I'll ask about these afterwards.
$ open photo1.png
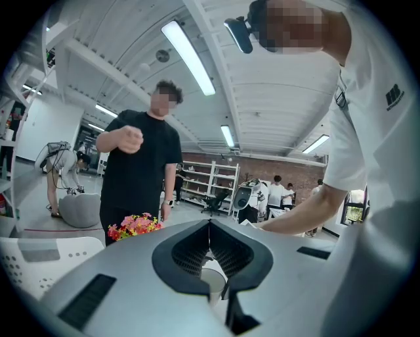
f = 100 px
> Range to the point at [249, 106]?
2.01 m
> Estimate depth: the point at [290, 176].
3.59 m
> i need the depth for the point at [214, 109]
2.38 m
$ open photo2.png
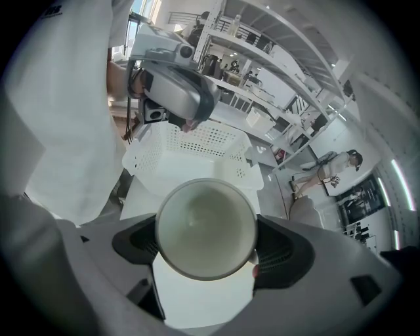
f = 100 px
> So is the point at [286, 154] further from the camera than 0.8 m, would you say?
yes
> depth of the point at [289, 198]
1.80 m
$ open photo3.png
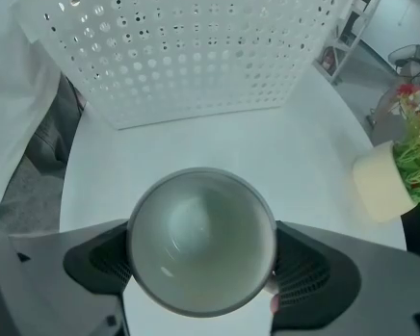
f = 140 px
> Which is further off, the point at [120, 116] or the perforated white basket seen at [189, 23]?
the point at [120, 116]
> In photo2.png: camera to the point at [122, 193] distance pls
0.32 m
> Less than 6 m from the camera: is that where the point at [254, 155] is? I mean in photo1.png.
yes
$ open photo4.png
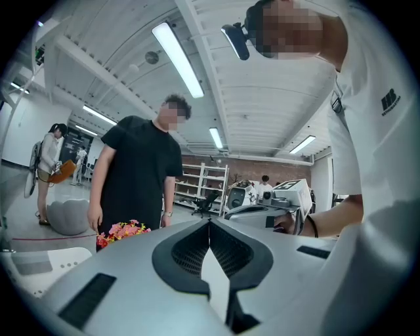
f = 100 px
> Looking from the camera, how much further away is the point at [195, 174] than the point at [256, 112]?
2.64 m
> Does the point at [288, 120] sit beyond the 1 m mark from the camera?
yes
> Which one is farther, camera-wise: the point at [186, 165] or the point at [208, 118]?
the point at [186, 165]
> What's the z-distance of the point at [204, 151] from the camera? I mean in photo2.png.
0.49 m
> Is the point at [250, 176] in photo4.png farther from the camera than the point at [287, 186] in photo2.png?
yes
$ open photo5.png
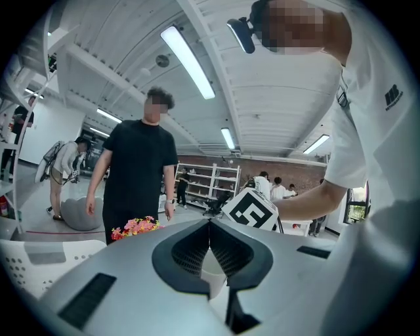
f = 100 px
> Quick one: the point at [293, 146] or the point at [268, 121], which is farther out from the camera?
the point at [293, 146]
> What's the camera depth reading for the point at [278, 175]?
3.77 m
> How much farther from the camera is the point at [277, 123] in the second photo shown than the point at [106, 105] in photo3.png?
3.39 m
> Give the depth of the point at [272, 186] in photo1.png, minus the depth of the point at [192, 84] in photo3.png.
2.97 m
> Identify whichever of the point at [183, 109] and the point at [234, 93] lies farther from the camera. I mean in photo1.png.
the point at [183, 109]
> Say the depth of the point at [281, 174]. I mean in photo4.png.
3.91 m
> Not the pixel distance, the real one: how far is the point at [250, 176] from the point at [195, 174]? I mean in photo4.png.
2.55 m
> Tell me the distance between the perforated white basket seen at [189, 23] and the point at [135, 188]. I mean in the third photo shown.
0.20 m
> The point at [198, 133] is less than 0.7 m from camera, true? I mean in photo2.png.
yes
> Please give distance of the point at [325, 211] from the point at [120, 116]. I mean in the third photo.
0.34 m
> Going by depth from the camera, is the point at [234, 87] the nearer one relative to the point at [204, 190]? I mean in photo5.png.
yes
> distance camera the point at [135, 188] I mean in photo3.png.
0.19 m
